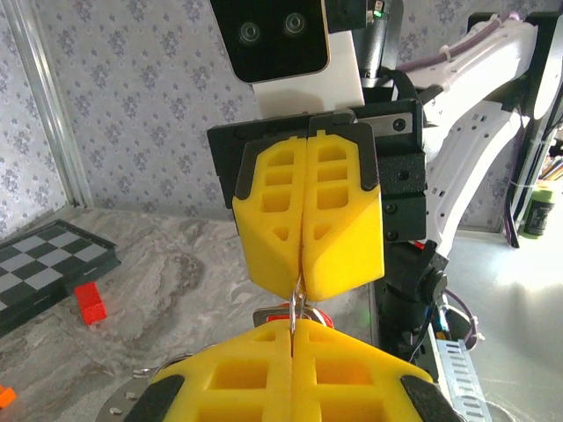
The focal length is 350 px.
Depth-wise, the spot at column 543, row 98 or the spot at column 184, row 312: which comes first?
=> spot at column 543, row 98
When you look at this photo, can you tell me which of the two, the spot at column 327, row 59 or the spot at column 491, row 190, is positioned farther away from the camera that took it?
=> spot at column 491, row 190
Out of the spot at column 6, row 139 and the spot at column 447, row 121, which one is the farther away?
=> spot at column 6, row 139
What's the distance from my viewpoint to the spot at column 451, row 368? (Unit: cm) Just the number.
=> 44.8
